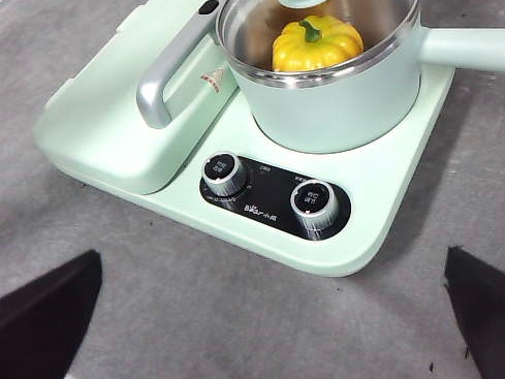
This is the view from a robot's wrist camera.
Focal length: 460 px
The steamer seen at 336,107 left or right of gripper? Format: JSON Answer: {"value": "right"}
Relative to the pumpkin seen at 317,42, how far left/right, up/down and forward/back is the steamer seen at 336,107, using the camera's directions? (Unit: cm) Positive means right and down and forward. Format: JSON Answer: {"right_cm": 1.0, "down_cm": 5.6, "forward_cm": -3.7}
